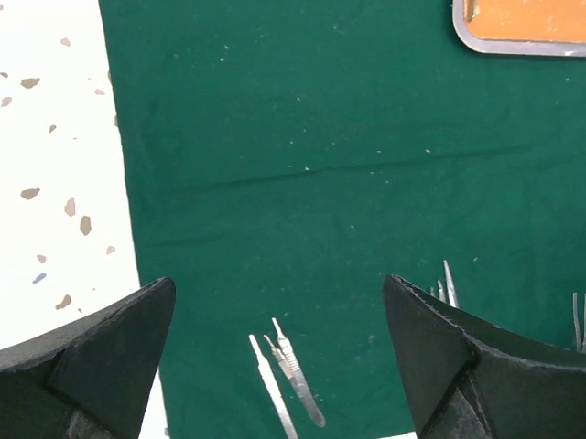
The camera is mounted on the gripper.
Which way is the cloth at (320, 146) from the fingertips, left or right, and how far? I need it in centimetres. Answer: Right: 3.2 centimetres.
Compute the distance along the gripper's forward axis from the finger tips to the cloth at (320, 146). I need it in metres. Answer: Roughly 0.220 metres.
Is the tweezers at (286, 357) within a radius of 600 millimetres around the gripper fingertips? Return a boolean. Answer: True
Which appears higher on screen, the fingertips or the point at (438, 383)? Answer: The fingertips.
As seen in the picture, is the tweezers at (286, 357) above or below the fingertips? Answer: Below.
